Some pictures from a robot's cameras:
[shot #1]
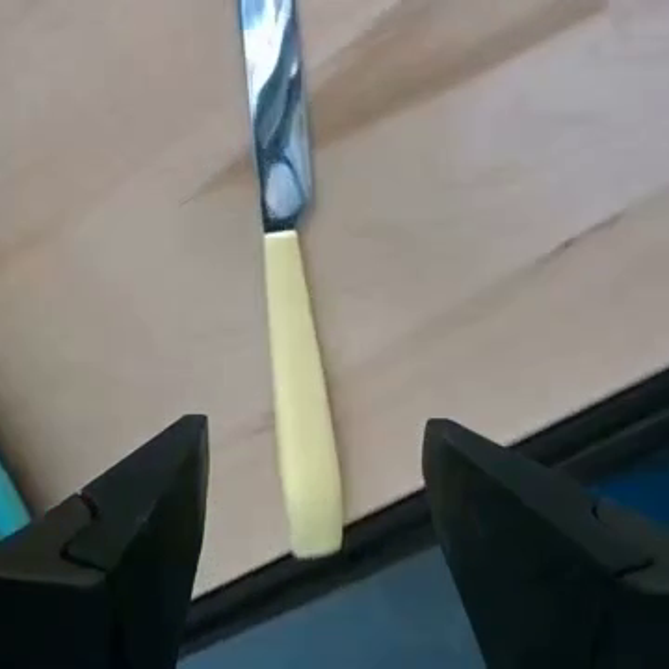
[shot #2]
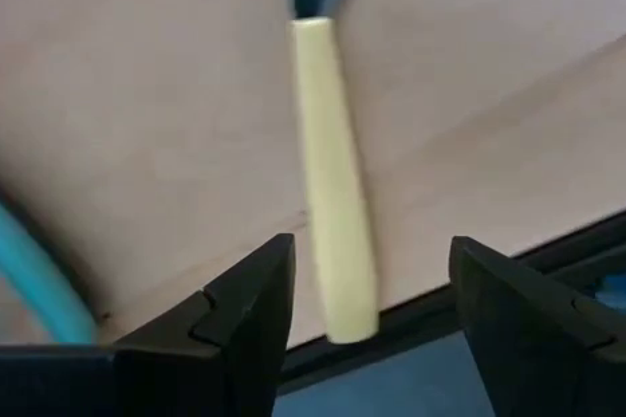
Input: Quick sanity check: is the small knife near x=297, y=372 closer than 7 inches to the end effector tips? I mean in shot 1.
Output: Yep
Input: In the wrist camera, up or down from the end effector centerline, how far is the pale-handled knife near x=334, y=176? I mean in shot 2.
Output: Up by 0.5 inches
